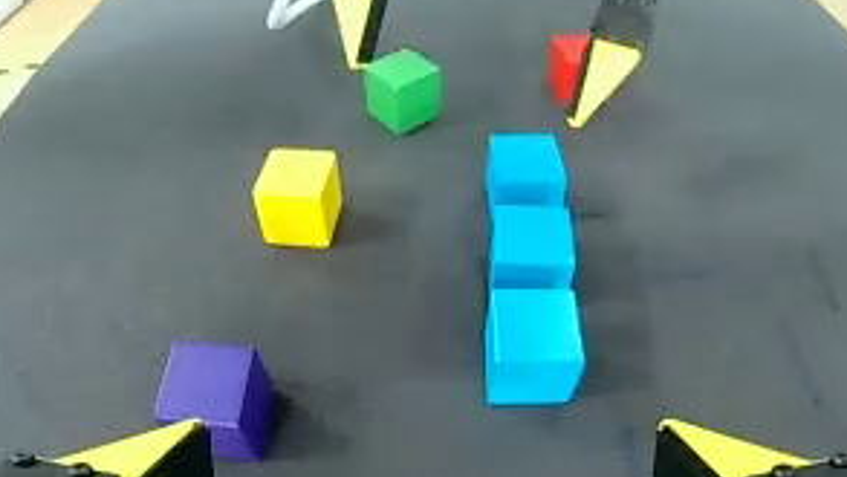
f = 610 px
Q1. If a vertical line swept across the image from left to right, which would it hit last: the purple cube seen at (215,383) or the blue cube seen at (530,244)?
A1. the blue cube

Q2. After turning the image 90 degrees counterclockwise, is the blue cube seen at (530,244) above or below the purple cube seen at (215,383)?
A2. above

Q3. If the photo is cropped starting at the lower edge, would the blue cube seen at (530,244) be removed before the purple cube seen at (215,383)?
A3. no

